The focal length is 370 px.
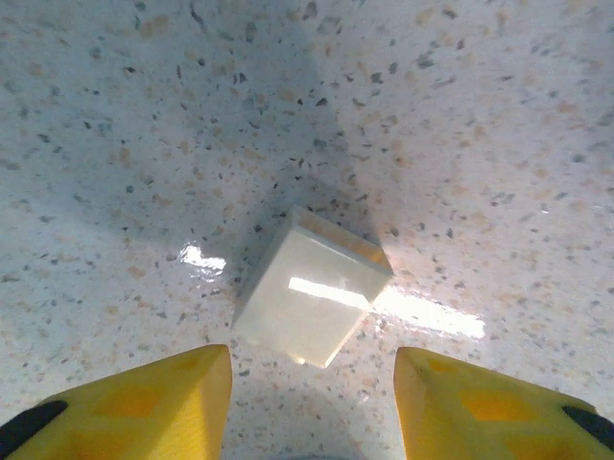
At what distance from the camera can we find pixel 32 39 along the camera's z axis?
0.285 feet

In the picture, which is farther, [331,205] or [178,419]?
[331,205]

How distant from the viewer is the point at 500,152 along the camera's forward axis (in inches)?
4.03

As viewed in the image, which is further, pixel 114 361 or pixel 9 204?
pixel 114 361

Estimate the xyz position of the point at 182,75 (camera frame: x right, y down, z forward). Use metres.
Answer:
(-0.031, -0.038, 0.091)

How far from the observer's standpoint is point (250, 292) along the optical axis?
0.341 feet

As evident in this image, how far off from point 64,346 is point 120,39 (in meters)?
0.10

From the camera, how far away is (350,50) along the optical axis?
0.09m

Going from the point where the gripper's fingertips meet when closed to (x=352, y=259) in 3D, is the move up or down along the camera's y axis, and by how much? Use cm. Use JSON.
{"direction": "up", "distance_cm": 2.6}

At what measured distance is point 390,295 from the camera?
0.12m

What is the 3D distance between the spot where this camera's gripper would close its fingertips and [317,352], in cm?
1.8

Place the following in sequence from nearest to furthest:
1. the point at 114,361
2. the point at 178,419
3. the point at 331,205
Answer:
the point at 178,419
the point at 331,205
the point at 114,361

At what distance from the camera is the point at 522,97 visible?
0.10 meters

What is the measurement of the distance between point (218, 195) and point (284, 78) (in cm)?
3.6

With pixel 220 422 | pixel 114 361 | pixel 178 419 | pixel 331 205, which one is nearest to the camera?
pixel 178 419

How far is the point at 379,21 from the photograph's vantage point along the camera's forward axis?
0.288 ft

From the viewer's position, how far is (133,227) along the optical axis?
0.355 feet

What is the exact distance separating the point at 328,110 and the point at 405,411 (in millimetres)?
75

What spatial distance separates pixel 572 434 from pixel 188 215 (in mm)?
96

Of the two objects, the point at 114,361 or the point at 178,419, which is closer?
the point at 178,419

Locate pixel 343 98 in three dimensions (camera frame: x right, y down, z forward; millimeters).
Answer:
(9, -33, 95)

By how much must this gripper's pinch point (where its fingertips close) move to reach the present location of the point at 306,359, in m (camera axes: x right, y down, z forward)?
(-0.001, 0.005, 0.019)

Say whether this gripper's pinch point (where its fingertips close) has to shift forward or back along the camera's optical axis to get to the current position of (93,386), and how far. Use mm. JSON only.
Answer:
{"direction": "back", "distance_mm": 25}

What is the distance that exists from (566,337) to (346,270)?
93 mm

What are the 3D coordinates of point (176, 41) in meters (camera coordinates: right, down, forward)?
(-0.031, -0.045, 0.088)

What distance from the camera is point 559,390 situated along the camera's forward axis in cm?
14.4

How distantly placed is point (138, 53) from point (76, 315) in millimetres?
85
